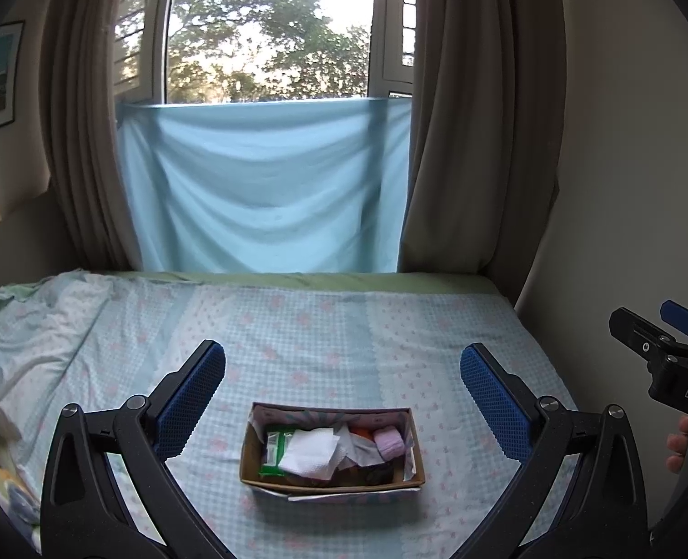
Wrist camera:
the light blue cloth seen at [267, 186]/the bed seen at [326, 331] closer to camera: bed
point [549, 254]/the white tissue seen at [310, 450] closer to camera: white tissue seen at [310, 450]
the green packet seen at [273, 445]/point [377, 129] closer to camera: green packet seen at [273, 445]
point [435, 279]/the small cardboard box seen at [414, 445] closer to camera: small cardboard box seen at [414, 445]
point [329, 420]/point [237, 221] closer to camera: point [329, 420]
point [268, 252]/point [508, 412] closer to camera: point [508, 412]
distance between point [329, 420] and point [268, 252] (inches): 34
